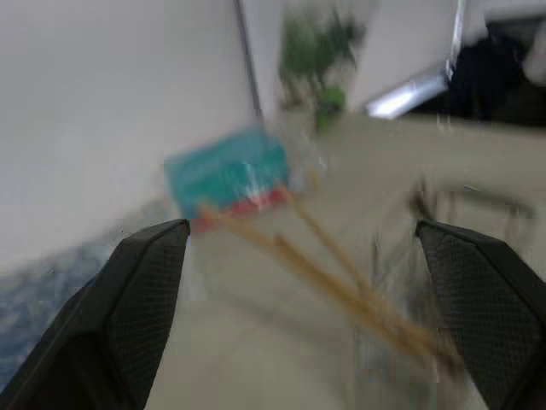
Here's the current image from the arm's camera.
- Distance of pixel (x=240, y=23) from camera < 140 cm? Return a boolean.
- True
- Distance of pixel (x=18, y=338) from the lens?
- 37.3 cm
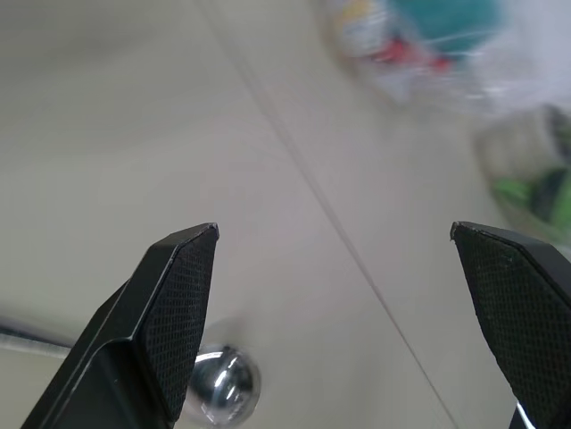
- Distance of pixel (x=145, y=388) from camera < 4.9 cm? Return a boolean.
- False
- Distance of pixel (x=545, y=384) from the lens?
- 6.4 cm
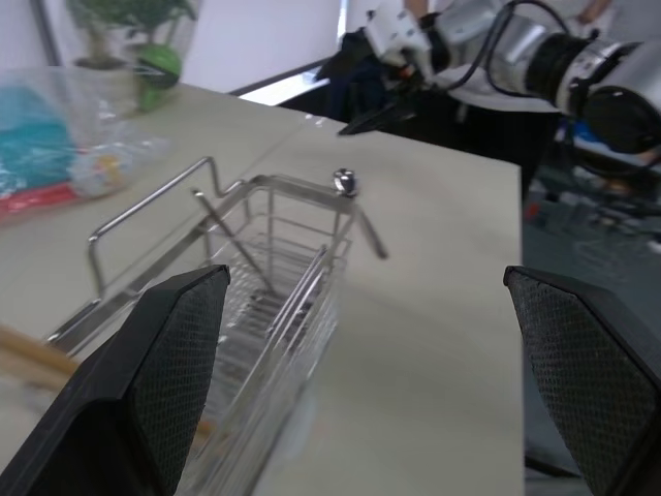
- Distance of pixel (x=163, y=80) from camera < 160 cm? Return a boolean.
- True
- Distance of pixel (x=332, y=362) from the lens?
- 34.7 cm
